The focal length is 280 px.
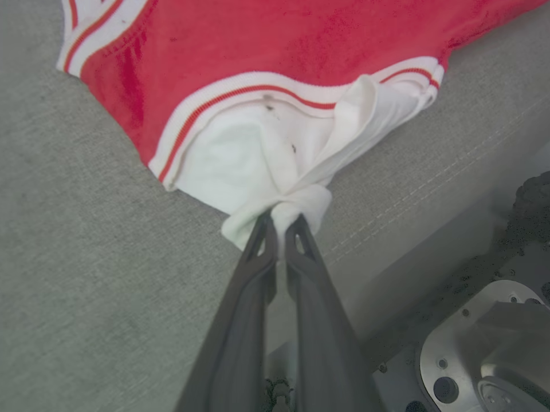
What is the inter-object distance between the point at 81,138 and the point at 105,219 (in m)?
0.048

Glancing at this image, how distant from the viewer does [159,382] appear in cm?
14.1

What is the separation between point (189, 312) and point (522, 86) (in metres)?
0.248

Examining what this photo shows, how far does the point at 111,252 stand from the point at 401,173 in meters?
0.168

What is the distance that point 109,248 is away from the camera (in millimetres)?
147

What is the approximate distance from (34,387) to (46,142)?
0.124 metres

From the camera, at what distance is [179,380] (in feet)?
0.467

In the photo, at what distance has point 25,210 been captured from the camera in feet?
0.495

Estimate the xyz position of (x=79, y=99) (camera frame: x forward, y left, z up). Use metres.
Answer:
(0.160, 0.109, 0.060)

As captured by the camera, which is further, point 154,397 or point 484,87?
point 484,87

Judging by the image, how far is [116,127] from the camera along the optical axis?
15.6 cm

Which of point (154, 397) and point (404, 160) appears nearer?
point (154, 397)

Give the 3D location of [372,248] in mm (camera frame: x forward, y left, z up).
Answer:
(171, -61, -26)

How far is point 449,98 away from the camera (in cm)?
16.9

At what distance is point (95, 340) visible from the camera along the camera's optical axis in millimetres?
142

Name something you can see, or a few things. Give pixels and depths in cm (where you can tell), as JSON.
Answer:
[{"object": "grey fabric cushion", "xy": [44, 286], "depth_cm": 14.5}, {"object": "bunched white sleeve", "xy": [250, 166]}]

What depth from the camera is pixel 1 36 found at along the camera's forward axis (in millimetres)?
177

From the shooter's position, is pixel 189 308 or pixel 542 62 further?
pixel 542 62
